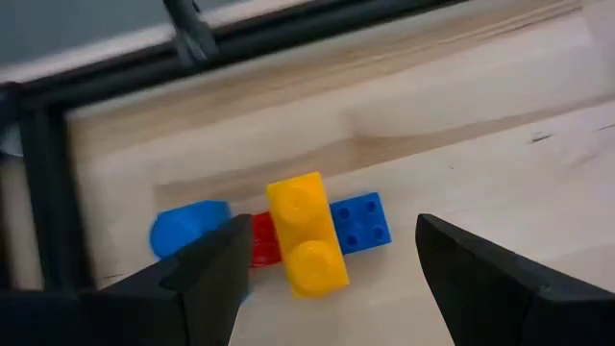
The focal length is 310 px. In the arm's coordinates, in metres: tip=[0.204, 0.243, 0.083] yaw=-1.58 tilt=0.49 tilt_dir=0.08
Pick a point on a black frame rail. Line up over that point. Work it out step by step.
Black frame rail: pixel (58, 163)
Spot straight below the gripper: (334, 227)
Gap right in the image ≈ -0.182 m
Gap up in the image ≈ 0.040 m
Image right, in the arm's axes = (cos(yaw), sin(yaw)) = (cos(-1.58), sin(-1.58)) = (-0.009, -1.000)
Image up, in the arm's axes = (-sin(yaw), cos(yaw)) = (1.000, -0.009)
Move = gap right · image right + gap up · image up = -0.182 · (-0.009, -1.000) + 0.040 · (1.000, -0.009) = (0.042, 0.182) m
Target = tip + move = (0.204, 0.243) + (0.042, 0.182) = (0.246, 0.425) m
Distance to move = √(0.042² + 0.182²) = 0.187 m
Lined up before moving (within 0.02 m)? 0.187 ≥ 0.02, so no
